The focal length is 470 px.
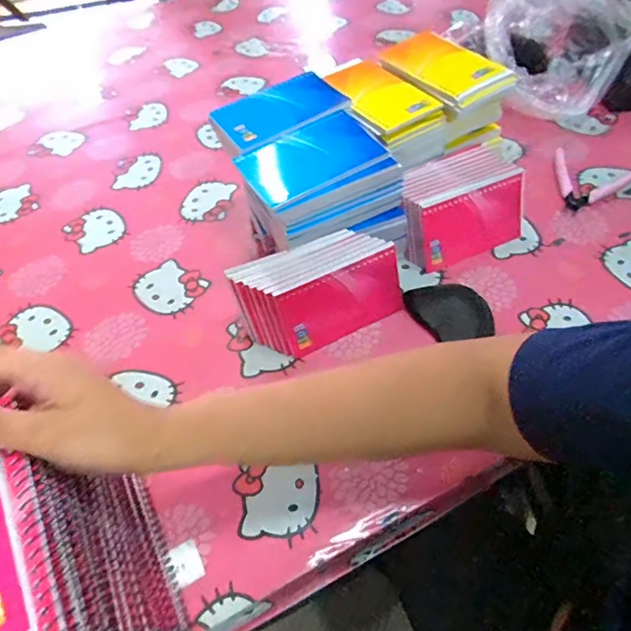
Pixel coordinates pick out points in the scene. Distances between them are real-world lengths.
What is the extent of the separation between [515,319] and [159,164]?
1.764ft

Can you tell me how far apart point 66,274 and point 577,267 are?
1.991ft

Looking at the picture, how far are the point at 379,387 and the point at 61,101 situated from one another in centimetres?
84.2

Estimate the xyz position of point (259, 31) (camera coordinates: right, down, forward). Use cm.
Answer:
(-11.5, -58.1, 95.2)

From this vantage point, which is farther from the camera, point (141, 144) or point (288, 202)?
point (141, 144)

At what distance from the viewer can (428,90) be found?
0.501 metres

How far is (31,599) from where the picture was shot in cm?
20.3

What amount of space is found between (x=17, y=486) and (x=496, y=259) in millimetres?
500

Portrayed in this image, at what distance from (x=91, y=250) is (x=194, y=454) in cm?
42.0

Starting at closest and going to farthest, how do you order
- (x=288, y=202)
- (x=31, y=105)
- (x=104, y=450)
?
(x=104, y=450), (x=288, y=202), (x=31, y=105)

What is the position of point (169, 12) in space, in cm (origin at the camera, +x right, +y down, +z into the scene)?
(-33.1, -68.6, 105.3)

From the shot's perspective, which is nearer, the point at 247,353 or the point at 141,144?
the point at 247,353

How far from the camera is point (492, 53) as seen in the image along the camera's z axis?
26.05 inches

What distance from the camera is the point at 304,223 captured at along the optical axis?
0.449m

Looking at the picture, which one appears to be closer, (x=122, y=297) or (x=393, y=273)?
(x=393, y=273)

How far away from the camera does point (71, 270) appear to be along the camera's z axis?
57.9 cm

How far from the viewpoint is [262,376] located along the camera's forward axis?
0.471 meters

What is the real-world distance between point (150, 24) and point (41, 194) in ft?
1.906

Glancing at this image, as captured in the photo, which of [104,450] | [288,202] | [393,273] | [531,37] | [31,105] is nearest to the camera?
[104,450]

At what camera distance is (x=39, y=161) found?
724mm

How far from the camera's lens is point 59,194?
0.669 m

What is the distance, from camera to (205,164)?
683 millimetres

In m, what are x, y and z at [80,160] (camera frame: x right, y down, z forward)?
(-0.362, -0.239, 0.719)
